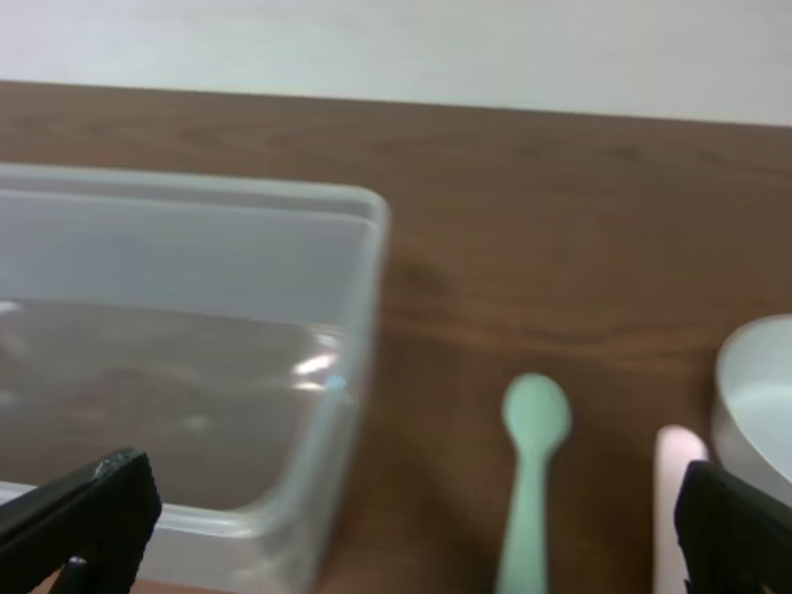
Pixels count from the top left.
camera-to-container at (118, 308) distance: 364 millimeters
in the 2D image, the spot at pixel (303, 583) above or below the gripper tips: Below
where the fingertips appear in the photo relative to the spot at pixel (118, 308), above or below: Below
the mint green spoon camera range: 296 millimeters
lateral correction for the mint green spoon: Right
